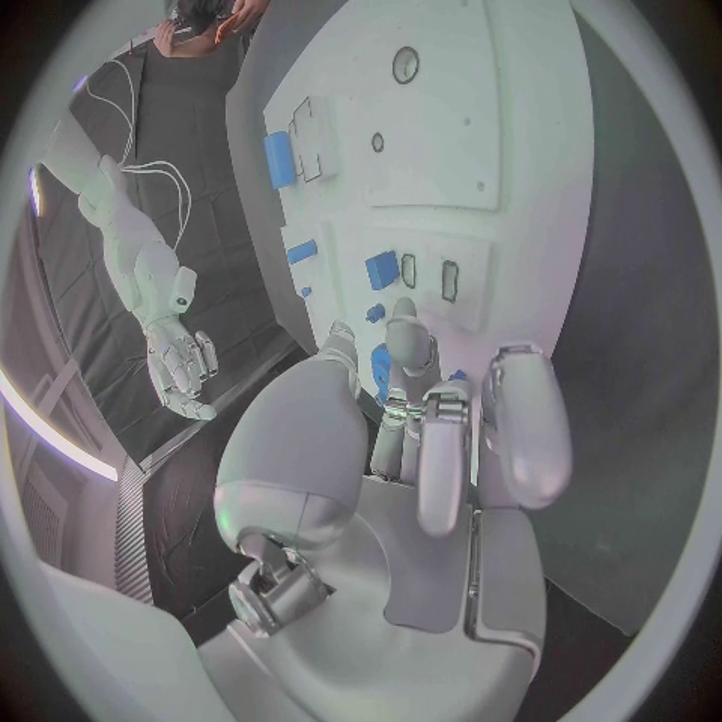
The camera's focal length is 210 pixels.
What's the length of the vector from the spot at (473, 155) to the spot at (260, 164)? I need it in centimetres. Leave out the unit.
40.8
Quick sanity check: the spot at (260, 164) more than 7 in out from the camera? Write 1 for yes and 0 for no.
1
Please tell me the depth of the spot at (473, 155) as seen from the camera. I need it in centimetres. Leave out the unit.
8.1
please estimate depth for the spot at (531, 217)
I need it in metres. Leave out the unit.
0.077
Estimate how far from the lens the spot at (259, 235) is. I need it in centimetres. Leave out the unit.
48.3
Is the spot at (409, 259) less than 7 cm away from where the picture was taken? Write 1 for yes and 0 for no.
0
